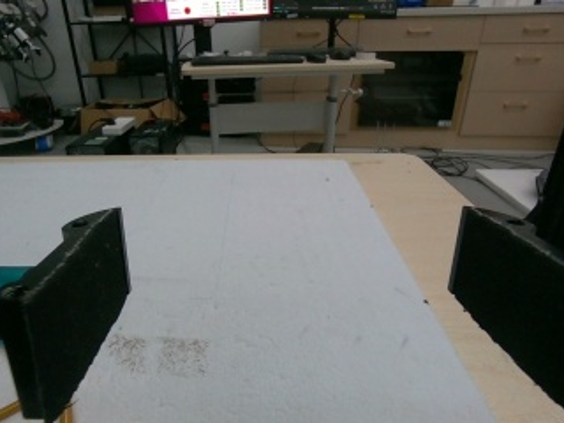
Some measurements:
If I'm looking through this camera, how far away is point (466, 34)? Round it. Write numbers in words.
Two hundred forty-five centimetres.

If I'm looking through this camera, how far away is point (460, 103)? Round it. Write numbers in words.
Two hundred sixty-two centimetres.

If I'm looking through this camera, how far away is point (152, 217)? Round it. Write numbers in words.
Thirty-one centimetres.

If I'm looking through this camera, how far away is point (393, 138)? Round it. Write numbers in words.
Two hundred seventy-two centimetres.

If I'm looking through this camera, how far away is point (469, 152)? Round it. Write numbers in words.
Two hundred seventy centimetres.

